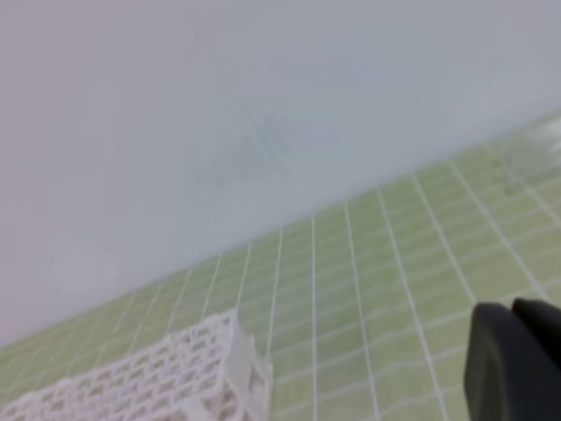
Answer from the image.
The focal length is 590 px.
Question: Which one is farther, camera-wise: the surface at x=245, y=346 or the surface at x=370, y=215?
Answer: surface at x=370, y=215

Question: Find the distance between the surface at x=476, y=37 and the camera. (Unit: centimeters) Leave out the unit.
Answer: 69.2

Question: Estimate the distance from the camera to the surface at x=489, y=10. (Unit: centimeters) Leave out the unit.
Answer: 68.0

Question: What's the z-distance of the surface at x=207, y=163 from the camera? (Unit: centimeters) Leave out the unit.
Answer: 79.1

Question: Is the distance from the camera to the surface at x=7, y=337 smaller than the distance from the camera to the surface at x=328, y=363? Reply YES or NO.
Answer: NO

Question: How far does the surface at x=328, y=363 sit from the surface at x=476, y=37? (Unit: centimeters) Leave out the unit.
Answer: 43.1

